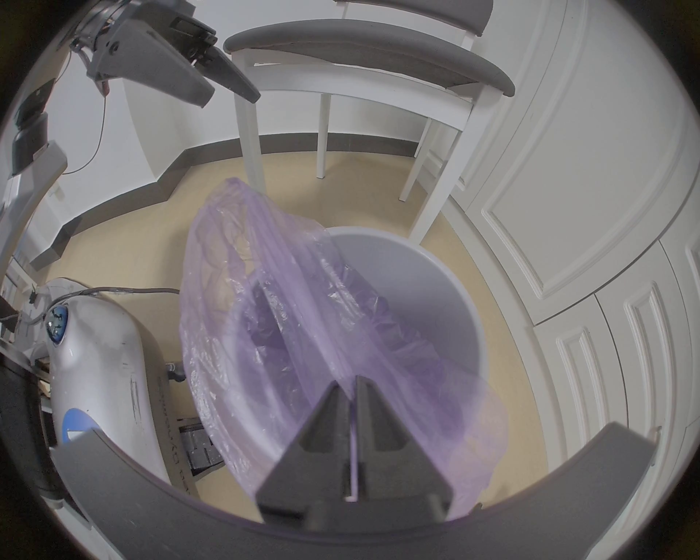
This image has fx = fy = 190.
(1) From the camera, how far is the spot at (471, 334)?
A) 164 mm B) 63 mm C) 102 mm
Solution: A
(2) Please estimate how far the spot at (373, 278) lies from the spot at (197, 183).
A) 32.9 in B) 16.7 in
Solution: A
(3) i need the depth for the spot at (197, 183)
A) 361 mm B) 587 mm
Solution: B
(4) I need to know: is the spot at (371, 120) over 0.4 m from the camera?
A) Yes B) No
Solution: A
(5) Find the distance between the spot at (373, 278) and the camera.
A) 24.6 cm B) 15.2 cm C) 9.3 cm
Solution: A
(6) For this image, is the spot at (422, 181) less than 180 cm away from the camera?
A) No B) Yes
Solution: B
